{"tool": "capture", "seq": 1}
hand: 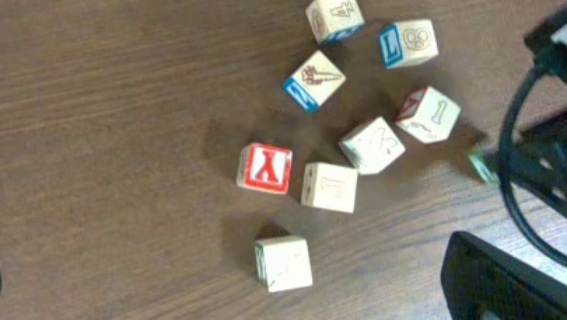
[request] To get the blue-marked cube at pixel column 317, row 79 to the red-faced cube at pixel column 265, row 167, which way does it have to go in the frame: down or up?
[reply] down
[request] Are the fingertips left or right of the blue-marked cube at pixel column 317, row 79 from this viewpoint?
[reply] left
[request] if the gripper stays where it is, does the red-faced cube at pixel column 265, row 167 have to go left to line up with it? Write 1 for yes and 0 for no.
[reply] 1
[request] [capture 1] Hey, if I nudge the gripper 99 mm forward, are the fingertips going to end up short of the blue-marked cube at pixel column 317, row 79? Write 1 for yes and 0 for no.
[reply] 1
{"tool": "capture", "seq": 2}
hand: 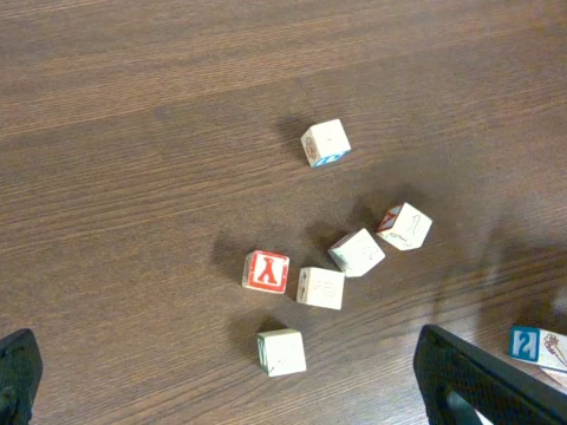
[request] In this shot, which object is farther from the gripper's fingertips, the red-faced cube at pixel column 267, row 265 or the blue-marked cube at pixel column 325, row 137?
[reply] blue-marked cube
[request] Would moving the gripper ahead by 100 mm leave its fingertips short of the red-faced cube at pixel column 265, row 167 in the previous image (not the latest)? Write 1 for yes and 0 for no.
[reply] 1
